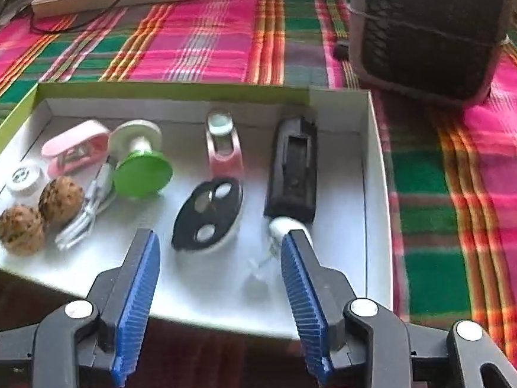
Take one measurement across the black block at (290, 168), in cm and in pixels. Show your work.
Real size: about 2.5 cm
Edge pixels: (270, 166), (316, 172)
Size in the image = sqrt((316 - 270)^2 + (172 - 166)^2) = 46 px
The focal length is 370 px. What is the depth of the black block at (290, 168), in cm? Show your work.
Depth = focal length * real size / size in the image = 370 * 2.5 / 46 = 20.1 cm
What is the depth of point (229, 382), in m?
0.135
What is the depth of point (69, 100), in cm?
26.2
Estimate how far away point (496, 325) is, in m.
0.127
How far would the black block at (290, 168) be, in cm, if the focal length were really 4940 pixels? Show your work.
Depth = focal length * real size / size in the image = 4940 * 2.5 / 46 = 268.5 cm
